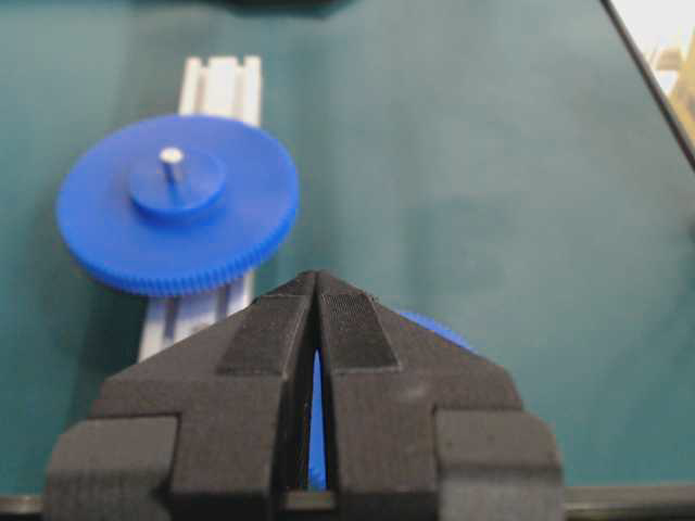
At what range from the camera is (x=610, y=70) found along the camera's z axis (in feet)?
2.008

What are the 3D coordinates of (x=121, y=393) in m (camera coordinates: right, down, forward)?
(-0.029, 0.019, 0.093)

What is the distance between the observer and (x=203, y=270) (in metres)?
0.390

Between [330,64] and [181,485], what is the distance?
55.8 centimetres

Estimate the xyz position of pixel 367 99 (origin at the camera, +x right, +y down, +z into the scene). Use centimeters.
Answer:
(2.8, -13.1, 57.9)

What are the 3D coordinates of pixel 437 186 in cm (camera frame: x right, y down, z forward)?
(7.6, -5.2, 51.4)

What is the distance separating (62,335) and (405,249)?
0.227m

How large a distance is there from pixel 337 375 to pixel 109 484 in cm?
3.4

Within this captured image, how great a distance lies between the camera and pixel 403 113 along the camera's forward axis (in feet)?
1.862

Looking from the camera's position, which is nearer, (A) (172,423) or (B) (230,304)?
(A) (172,423)

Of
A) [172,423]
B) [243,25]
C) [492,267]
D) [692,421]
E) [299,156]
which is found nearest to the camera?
[172,423]

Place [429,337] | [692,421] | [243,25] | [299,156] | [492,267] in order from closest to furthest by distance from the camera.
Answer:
1. [429,337]
2. [692,421]
3. [492,267]
4. [299,156]
5. [243,25]

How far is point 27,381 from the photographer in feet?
1.289

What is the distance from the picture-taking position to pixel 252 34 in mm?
637

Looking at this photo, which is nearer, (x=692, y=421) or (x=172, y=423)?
(x=172, y=423)

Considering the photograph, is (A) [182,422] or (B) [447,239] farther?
(B) [447,239]

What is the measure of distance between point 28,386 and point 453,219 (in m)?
0.295

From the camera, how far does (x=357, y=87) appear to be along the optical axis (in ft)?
1.932

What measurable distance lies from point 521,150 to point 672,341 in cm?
18.6

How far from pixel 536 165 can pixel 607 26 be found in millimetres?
224

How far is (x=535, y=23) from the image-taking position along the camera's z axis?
657mm

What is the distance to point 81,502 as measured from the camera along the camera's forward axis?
79 millimetres

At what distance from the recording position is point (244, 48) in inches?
24.50
